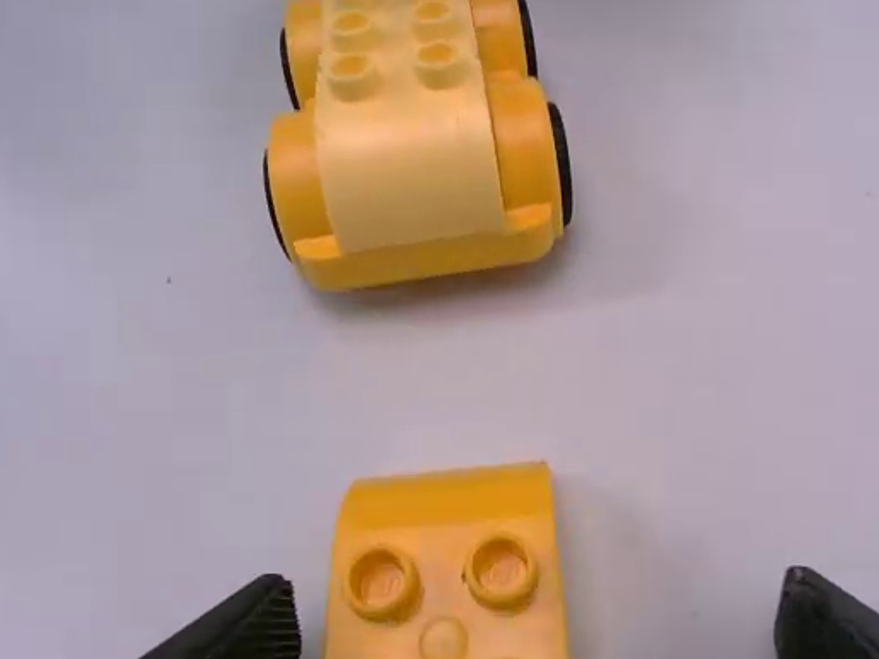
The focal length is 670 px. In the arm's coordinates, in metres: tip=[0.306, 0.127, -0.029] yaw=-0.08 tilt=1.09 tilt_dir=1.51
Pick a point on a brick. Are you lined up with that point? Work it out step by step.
Brick: pixel (444, 629)
Spot straight below the gripper: (534, 608)
Error right in the picture ≈ -0.011 m
Error up in the picture ≈ -0.005 m
Picture right, in the arm's axes = (cos(yaw), sin(yaw)) = (cos(-0.08), sin(-0.08)) = (0.997, -0.080)
Picture up, in the arm's axes = (-sin(yaw), cos(yaw)) = (0.080, 0.997)
Move = error right · picture right + error up · picture up = -0.011 · (0.997, -0.080) + (-0.005) · (0.080, 0.997) = (-0.011, -0.004) m
Target = tip + move = (0.306, 0.127) + (-0.011, -0.004) = (0.295, 0.123) m
Distance to move = √((-0.011)² + (-0.004)²) = 0.012 m
Lined up (within 0.02 m)? 0.012 < 0.02, so yes
